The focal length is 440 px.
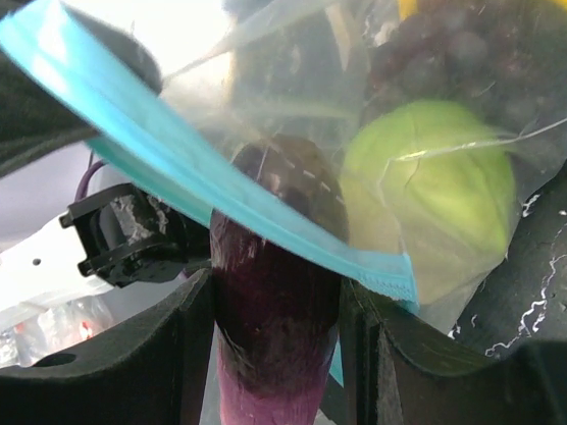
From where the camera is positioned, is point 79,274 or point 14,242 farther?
point 14,242

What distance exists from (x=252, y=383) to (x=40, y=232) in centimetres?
29.9

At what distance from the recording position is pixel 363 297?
0.368 ft

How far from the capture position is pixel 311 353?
0.138 metres

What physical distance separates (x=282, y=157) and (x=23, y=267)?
319 mm

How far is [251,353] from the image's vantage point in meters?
0.135

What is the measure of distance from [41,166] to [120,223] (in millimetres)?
365

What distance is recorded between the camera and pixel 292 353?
13.4 centimetres

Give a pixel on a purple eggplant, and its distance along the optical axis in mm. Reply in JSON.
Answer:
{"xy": [276, 316], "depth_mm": 129}

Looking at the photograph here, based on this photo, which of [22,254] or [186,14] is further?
[186,14]

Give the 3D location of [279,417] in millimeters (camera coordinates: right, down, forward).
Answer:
(-1, 68, 144)

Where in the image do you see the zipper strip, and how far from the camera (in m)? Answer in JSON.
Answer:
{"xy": [208, 177], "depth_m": 0.099}

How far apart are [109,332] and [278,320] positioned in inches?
2.05

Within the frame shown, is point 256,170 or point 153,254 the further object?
point 153,254

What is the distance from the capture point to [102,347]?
82 mm

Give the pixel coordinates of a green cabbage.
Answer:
[435, 182]

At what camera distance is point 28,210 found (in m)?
0.679

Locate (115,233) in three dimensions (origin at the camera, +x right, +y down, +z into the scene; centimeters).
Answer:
(-13.7, 1.8, 36.9)

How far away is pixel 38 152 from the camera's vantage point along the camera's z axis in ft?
0.367

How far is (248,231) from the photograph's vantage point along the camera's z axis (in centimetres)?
12.3
